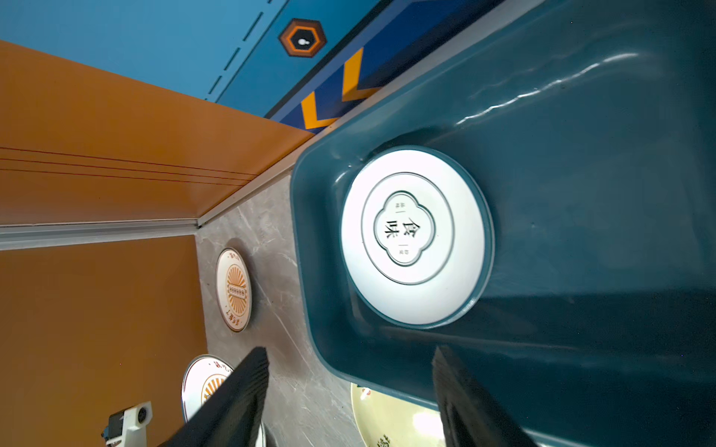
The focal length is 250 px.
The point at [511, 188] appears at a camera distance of 22.2cm.
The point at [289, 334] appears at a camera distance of 46.2cm.
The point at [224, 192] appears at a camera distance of 62.3cm.
